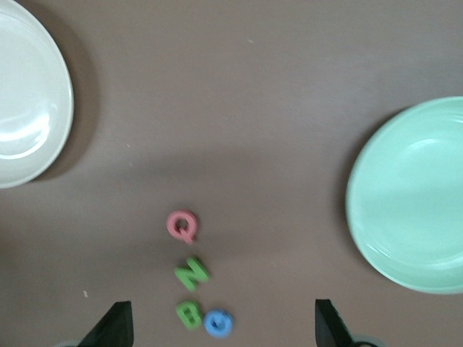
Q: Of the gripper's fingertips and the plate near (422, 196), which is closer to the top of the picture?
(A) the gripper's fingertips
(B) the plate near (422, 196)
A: (B)
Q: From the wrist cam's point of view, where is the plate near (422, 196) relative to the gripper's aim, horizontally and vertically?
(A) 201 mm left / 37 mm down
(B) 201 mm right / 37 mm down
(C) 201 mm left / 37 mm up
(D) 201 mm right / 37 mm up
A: (D)
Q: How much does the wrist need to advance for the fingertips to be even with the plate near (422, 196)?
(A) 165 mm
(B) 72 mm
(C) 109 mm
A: (A)
